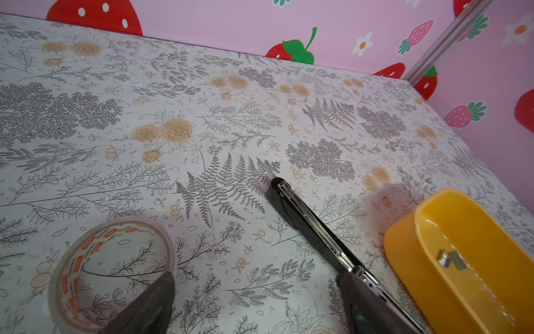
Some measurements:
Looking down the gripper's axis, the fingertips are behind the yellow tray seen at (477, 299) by 100 mm.
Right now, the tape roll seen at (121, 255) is 169 mm from the gripper tips.
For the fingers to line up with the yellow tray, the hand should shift 317 mm right.
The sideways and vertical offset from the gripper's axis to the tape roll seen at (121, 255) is 137 mm left and 64 mm down.
